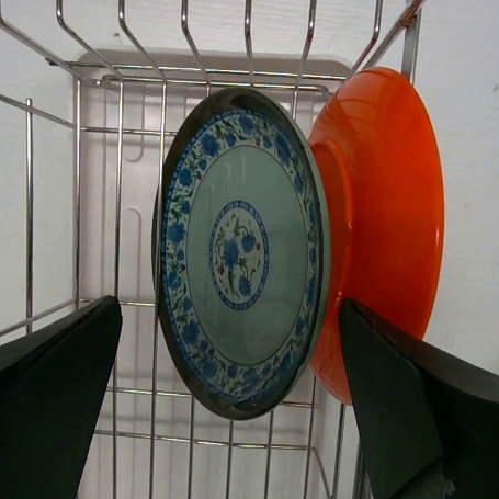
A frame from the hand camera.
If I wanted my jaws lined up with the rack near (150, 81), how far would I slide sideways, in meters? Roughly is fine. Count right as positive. -0.06
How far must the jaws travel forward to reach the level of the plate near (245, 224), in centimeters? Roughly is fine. 6
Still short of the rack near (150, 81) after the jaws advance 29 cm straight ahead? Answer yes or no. no
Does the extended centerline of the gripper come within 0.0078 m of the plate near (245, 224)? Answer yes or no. no
